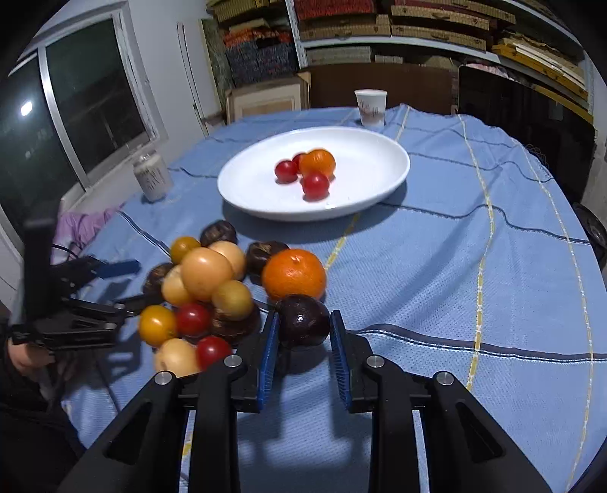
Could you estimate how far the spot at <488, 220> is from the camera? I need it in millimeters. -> 187
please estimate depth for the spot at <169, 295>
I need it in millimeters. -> 177
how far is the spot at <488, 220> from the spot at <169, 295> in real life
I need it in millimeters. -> 319
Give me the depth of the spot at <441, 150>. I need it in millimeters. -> 340
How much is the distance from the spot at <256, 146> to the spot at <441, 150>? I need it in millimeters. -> 329
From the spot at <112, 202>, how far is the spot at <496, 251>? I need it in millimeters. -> 1505
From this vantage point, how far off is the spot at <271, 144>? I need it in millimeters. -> 364
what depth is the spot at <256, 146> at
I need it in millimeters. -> 355
